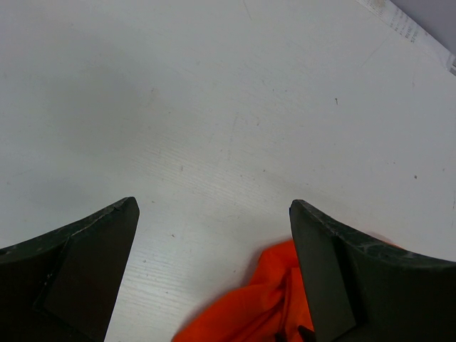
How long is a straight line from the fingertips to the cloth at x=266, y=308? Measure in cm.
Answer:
24.9 centimetres.
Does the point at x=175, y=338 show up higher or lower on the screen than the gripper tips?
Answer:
Lower.
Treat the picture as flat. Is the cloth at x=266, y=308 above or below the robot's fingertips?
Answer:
Below.
